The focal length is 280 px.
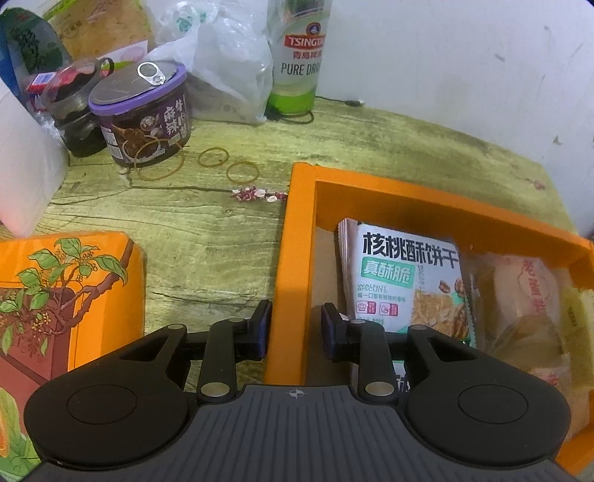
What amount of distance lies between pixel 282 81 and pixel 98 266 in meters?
0.254

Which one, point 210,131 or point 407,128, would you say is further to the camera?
point 407,128

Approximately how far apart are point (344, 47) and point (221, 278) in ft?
1.002

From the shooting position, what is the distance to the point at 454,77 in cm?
29.1

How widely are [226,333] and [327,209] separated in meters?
0.130

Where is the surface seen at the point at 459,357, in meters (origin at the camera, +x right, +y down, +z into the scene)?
(0.052, 0.037, 0.074)

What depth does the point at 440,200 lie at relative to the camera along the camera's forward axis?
0.618 ft

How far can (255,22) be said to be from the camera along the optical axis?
211mm

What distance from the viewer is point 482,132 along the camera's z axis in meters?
0.356

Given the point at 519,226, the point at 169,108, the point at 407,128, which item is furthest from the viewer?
the point at 407,128

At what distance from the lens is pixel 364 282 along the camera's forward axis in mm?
163

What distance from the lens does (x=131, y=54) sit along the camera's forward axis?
0.816 feet

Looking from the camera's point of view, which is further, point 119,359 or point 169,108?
point 169,108

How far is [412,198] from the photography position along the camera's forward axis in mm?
185

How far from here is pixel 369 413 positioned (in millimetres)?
52

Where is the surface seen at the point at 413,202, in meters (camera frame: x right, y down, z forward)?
(0.083, -0.029, 0.187)

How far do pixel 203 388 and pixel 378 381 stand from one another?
0.045m

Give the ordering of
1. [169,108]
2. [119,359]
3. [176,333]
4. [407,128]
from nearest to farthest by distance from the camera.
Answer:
[119,359], [176,333], [169,108], [407,128]

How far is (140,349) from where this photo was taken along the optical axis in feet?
0.251

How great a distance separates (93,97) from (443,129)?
1.484 feet

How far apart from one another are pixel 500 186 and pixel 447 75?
168 millimetres

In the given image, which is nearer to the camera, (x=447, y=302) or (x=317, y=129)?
(x=447, y=302)

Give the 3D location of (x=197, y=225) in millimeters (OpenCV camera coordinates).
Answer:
(-82, -14, 217)
